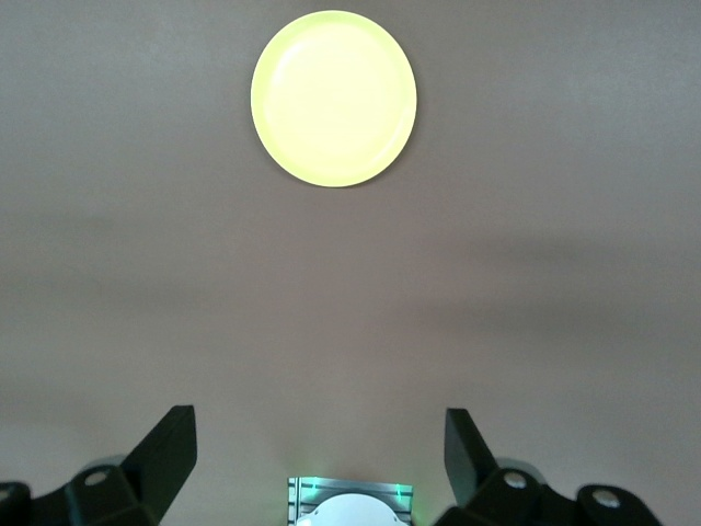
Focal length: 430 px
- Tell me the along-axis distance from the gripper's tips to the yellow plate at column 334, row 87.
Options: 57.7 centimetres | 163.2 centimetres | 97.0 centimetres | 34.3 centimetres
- 34.3 centimetres
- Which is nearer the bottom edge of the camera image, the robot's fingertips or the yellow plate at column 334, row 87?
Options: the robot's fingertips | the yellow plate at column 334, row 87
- the robot's fingertips
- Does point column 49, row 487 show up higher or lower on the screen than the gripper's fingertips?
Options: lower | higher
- lower
